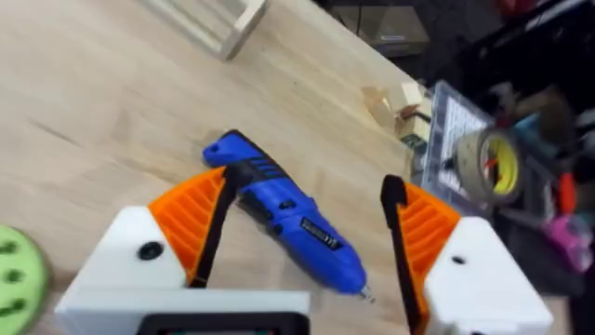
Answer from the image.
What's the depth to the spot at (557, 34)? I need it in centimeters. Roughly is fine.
About 188 centimeters

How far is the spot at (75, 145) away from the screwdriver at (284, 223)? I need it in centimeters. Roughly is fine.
About 19 centimeters

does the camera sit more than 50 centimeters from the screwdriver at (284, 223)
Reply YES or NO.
NO

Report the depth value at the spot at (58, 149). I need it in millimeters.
About 272 millimeters

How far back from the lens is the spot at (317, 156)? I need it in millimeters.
About 399 millimeters

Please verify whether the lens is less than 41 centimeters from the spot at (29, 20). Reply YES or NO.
YES

